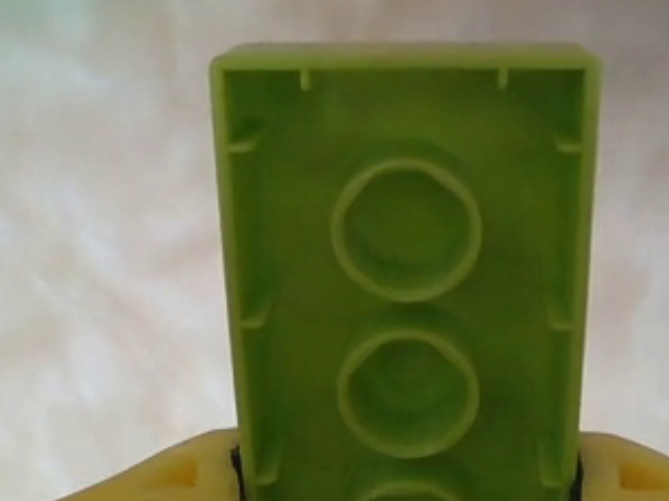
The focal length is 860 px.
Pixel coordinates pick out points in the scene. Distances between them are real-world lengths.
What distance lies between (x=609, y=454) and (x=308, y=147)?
0.042 m

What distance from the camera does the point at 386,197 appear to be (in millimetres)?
82

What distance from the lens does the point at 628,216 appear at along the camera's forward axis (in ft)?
0.531

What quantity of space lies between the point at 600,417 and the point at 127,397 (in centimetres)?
10.8

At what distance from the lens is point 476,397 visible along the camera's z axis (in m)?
0.084

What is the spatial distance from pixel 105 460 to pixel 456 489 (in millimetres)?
145

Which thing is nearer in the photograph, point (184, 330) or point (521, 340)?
point (521, 340)

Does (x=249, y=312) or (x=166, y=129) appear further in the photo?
(x=166, y=129)

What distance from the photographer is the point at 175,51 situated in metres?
0.189

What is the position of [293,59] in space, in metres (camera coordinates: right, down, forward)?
(-0.004, -0.017, 0.077)

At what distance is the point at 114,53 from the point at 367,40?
6.0 cm

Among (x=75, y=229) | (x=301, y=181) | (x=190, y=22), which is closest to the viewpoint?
(x=301, y=181)

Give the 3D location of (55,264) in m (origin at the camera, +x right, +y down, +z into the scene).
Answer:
(-0.066, 0.003, 0.210)

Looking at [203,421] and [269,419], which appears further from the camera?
[203,421]

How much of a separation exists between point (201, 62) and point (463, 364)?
123 mm

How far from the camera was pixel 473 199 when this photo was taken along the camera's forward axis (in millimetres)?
81

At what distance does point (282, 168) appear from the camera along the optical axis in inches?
3.25

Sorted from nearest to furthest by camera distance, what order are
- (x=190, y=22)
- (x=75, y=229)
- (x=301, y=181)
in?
(x=301, y=181) < (x=190, y=22) < (x=75, y=229)

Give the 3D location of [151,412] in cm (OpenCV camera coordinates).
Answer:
(-4.2, 3.7, 20.9)

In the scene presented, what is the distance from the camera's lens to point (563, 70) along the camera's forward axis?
0.075 metres

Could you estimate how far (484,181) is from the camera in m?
0.080

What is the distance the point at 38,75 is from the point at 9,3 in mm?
18

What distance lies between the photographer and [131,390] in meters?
0.210
